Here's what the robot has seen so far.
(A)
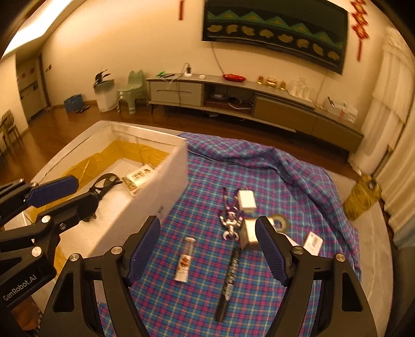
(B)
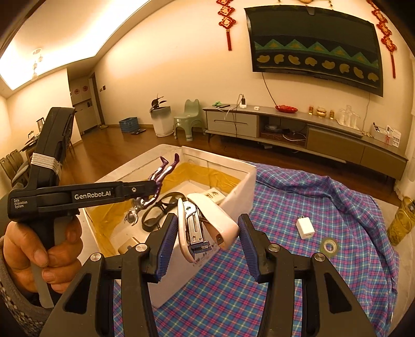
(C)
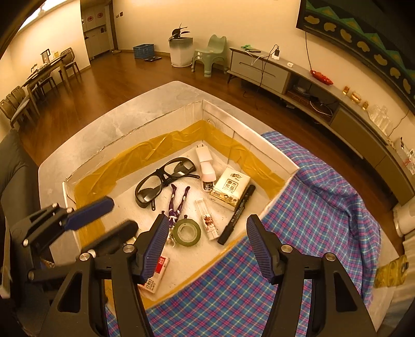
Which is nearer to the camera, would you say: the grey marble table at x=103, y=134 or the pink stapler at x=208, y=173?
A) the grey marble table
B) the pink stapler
B
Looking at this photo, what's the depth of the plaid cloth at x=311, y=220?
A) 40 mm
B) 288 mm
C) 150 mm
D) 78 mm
B
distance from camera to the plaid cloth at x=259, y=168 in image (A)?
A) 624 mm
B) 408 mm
B
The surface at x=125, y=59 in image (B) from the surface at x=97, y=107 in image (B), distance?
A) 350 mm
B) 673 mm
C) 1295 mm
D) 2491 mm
D
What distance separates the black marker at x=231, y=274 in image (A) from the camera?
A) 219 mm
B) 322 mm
A
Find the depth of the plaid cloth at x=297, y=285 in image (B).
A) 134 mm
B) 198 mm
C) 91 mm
B
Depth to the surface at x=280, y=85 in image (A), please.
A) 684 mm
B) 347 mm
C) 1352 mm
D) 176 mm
C
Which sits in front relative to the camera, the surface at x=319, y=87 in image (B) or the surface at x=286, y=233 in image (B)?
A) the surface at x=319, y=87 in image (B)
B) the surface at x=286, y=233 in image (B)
B
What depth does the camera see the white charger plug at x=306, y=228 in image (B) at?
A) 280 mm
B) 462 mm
A
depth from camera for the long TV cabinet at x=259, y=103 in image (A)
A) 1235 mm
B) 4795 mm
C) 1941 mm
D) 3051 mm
A
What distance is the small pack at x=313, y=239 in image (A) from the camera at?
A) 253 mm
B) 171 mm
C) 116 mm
A
